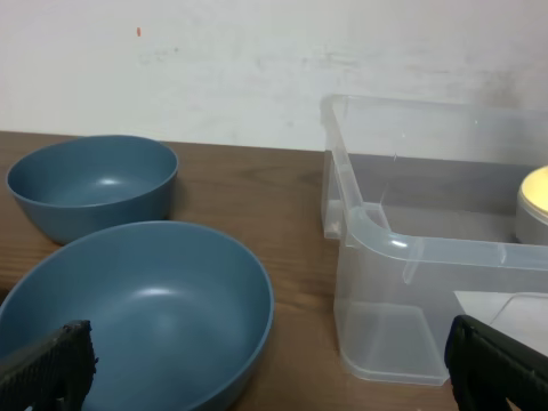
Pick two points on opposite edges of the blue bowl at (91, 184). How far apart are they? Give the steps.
True span ≈ 15.6 cm
Edges: (19, 204), (177, 163)
Span in pixels = √((177 − 19)² + (204 − 163)²) = 163 px
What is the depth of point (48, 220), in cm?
33.4
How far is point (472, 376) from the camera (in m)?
0.087
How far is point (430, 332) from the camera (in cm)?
23.2
